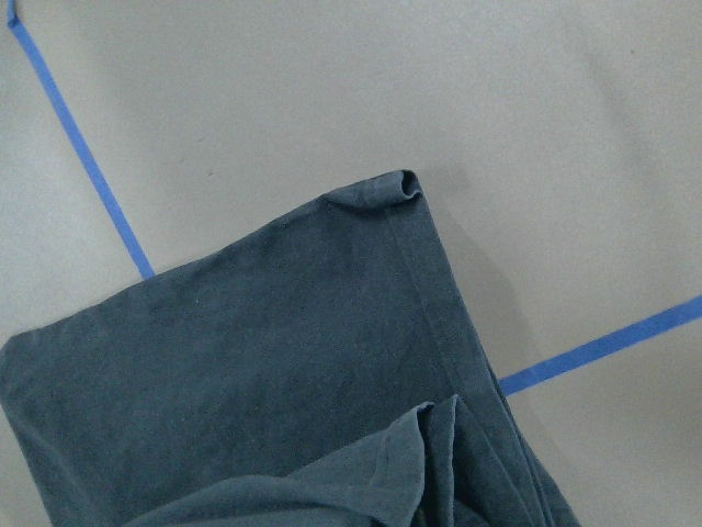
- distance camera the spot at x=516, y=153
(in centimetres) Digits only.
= 25.5
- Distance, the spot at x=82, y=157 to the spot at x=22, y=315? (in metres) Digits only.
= 0.126
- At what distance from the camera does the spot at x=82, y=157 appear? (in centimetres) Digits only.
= 33.0
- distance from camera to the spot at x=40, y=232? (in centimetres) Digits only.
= 34.8
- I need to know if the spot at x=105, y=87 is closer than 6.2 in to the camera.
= No.
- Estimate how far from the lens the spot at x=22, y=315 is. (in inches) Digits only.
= 14.2
